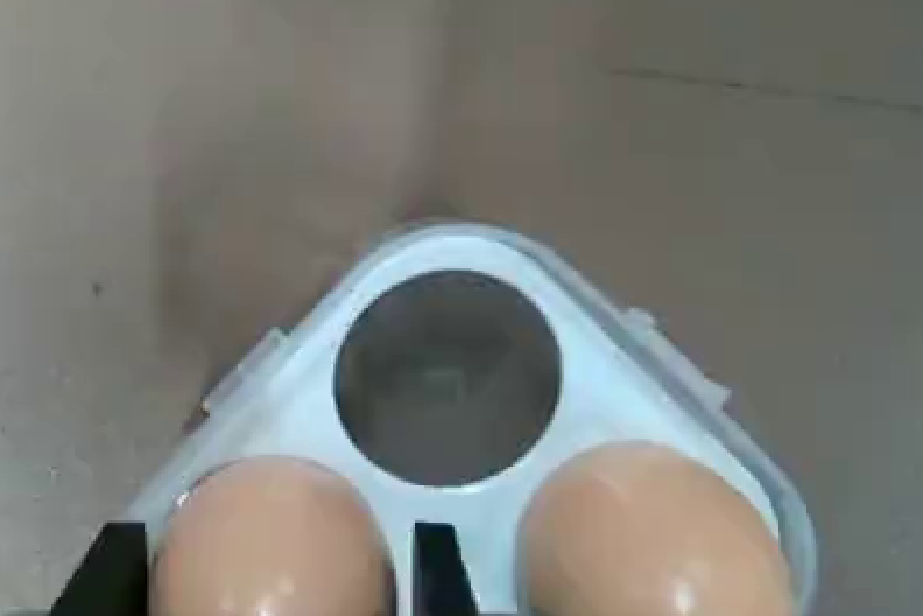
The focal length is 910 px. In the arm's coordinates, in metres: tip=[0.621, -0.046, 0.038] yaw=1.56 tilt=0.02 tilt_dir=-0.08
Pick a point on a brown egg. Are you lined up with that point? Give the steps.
Brown egg: pixel (269, 593)
Where the gripper would land: (287, 577)
Offset right in the image ≈ -0.001 m
Offset up in the image ≈ 0.010 m
Image right, in the arm's axes = (cos(yaw), sin(yaw)) = (cos(1.56), sin(1.56)) = (0.011, 1.000)
Image up, in the arm's axes = (-sin(yaw), cos(yaw)) = (-1.000, 0.011)
Move = offset right × image right + offset up × image up = -0.001 × (0.011, 1.000) + 0.010 × (-1.000, 0.011) = (-0.010, -0.001) m
New position = tip + move = (0.621, -0.046) + (-0.010, -0.001) = (0.611, -0.047) m
Distance to move = √((-0.010)² + (-0.001)²) = 0.010 m
Lined up (within 0.02 m)? 0.010 < 0.02, so yes
